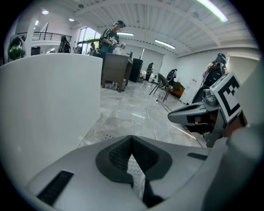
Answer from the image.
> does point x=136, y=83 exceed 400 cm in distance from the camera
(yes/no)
no
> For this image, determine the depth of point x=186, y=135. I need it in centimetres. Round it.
The camera is 70 cm from point x=186, y=135.
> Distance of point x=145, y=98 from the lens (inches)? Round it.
56 in from the camera.
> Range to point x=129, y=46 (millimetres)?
Point x=129, y=46 sits about 3330 mm away.
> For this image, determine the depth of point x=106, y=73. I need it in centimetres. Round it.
About 116 cm from the camera.
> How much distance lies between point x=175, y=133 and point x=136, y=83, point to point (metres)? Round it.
The distance is about 2.34 m.
